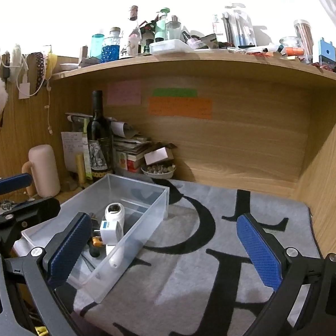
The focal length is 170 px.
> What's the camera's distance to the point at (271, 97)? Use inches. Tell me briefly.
The point at (271, 97) sits 16.2 inches from the camera.
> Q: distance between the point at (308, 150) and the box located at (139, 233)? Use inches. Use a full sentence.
In the real scene, the point at (308, 150) and the box located at (139, 233) are separated by 20.2 inches, point to point.
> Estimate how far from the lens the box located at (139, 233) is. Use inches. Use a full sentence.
Looking through the camera, the box located at (139, 233) is about 10.9 inches away.
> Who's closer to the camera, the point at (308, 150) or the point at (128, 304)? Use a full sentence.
The nearer to the camera, of the point at (308, 150) and the point at (128, 304), is the point at (128, 304).
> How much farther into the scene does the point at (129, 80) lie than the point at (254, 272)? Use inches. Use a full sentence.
The extra depth of the point at (129, 80) over the point at (254, 272) is 12.2 inches.
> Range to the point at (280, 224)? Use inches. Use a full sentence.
The picture puts the point at (280, 224) at a depth of 13.5 inches.
